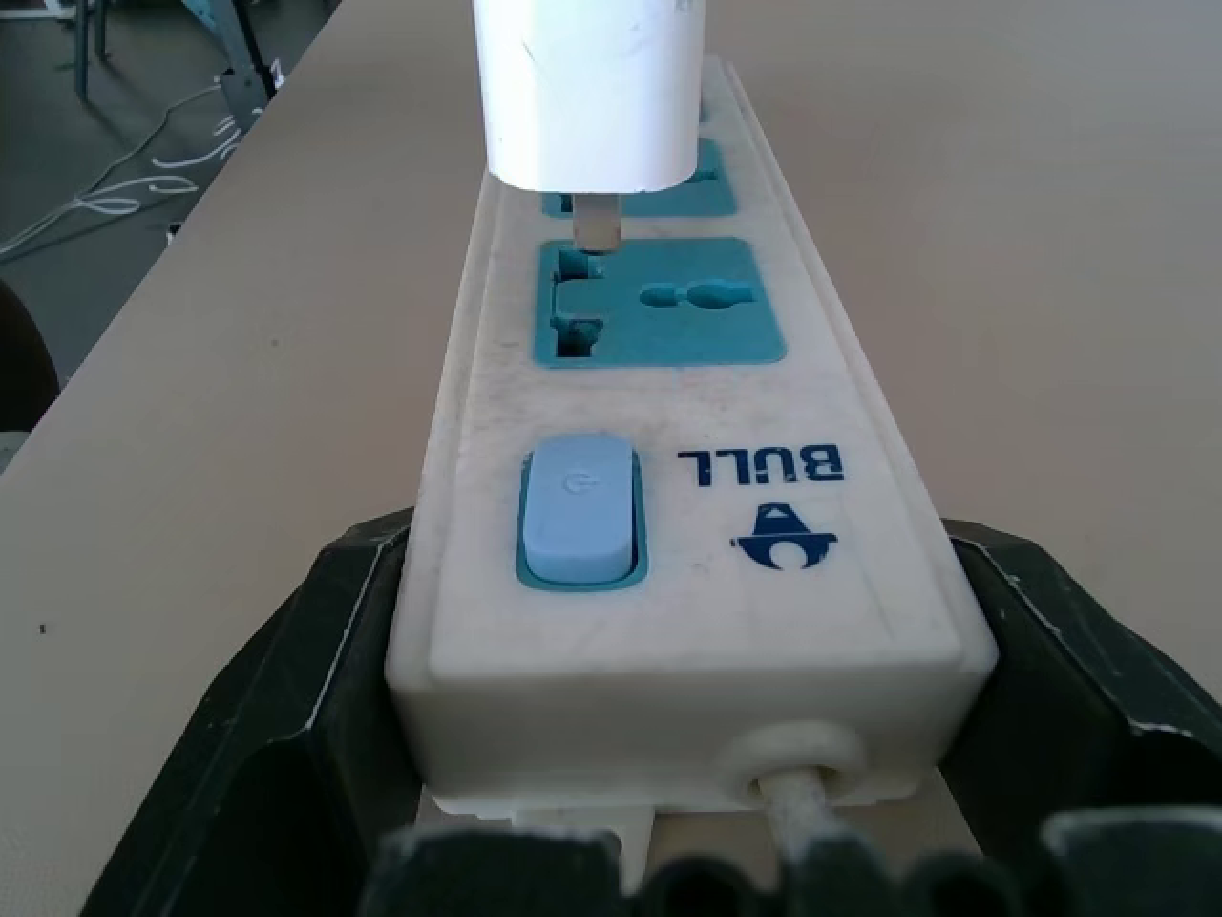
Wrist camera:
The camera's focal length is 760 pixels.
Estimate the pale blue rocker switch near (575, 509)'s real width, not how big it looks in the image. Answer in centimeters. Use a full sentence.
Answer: The pale blue rocker switch near (575, 509) is approximately 1.1 cm in width.
